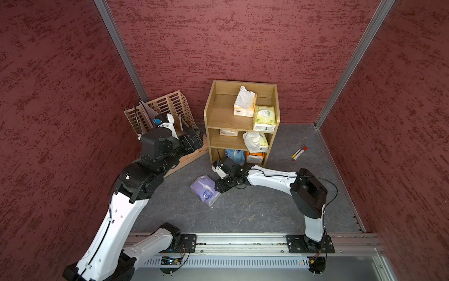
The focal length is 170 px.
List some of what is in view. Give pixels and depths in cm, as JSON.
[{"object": "small beige tissue box", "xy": [229, 132], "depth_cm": 90.7}]
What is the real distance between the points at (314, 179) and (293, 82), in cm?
69.3
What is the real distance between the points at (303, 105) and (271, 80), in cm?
32.8
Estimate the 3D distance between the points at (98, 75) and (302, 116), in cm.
120.7
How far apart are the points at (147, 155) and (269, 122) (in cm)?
50.4
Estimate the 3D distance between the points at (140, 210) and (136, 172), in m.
0.094
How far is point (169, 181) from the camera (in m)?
0.949
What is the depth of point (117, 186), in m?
0.386
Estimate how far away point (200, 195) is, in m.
0.850
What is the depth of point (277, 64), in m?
0.925
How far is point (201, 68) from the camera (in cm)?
94.0
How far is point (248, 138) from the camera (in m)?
0.852
